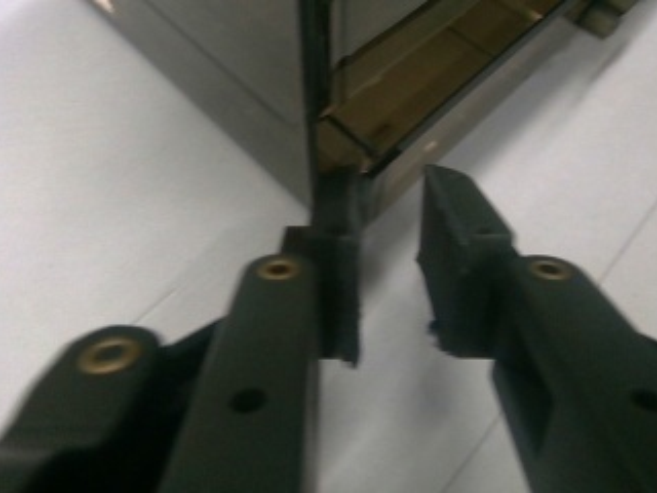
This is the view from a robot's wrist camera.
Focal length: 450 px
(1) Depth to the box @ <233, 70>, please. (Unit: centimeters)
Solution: around 9.9 centimeters
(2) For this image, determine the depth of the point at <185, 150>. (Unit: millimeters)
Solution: around 136 millimeters
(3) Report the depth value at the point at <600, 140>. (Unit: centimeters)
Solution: around 13.7 centimeters
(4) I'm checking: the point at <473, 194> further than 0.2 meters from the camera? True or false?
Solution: false
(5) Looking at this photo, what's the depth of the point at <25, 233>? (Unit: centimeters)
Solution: around 12.5 centimeters
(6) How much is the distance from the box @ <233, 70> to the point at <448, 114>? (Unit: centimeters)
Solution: around 5.0 centimeters
